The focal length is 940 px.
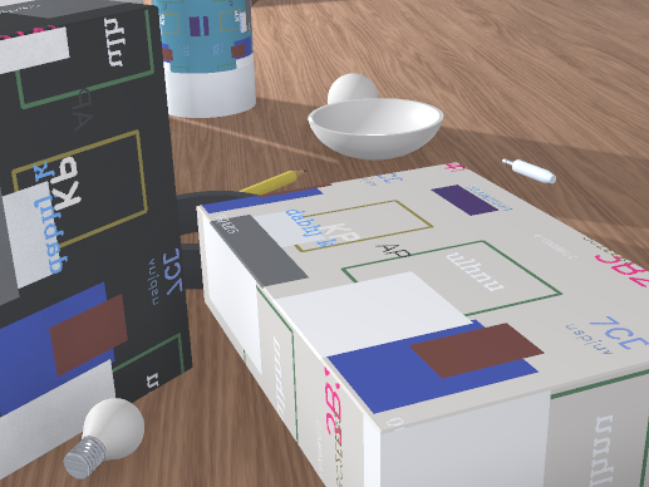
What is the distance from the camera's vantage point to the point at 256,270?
1.329ft

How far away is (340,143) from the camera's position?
0.69m

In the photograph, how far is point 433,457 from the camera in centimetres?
30.6

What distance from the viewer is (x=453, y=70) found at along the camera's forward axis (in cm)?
96.4

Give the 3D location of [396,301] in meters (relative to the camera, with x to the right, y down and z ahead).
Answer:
(0.028, 0.023, 0.375)

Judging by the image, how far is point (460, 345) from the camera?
13.46 inches

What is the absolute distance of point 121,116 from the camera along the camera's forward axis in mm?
370

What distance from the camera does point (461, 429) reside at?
30.6 centimetres

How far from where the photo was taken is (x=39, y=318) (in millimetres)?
361

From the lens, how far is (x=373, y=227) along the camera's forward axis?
17.53 inches

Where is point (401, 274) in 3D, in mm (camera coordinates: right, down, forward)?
(32, 13, 398)

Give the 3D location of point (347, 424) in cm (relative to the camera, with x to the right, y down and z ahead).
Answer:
(0.8, 6.2, 32.1)

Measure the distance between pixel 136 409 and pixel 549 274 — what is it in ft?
0.58
